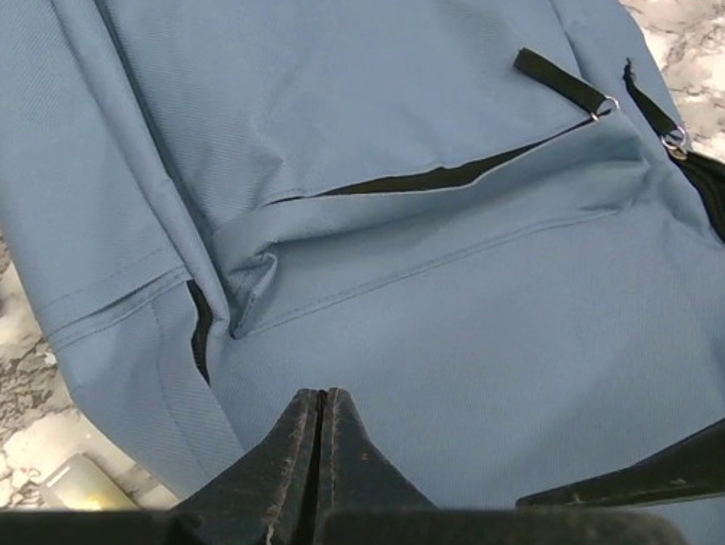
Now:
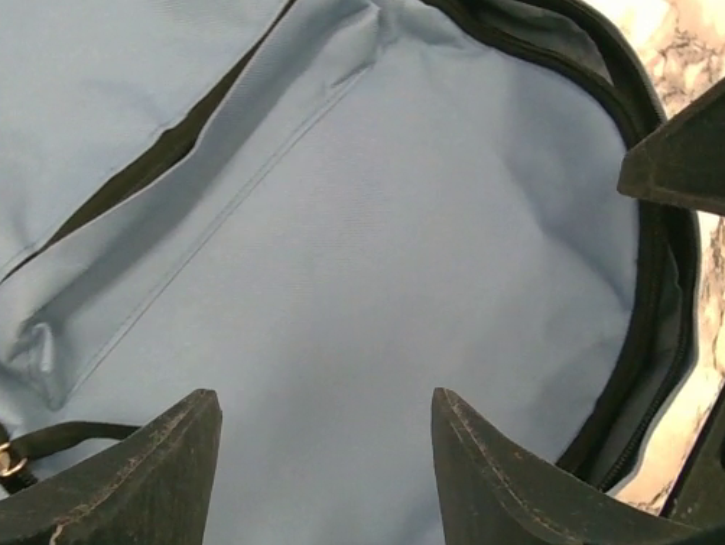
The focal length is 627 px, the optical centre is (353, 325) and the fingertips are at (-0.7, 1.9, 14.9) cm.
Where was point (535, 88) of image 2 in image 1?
out of view
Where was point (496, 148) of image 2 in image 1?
[707, 329]
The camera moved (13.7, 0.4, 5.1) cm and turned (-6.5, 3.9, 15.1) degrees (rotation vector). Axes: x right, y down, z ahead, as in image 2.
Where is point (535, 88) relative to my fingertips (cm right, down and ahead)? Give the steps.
In image 1: out of view, so can't triangulate
Depth ~ 29.1 cm
Right of the camera = (x - centre x) * depth / focal length = (535 - 353) * 29.1 / 627 = 8.4 cm
Down from the camera = (y - centre y) * depth / focal length = (88 - 325) * 29.1 / 627 = -11.0 cm
Offset = (right, down, depth) - fingertips = (8.4, -11.0, 29.1) - (-0.7, 1.9, 14.9) = (9.1, -12.9, 14.2) cm
Between the fingers? no
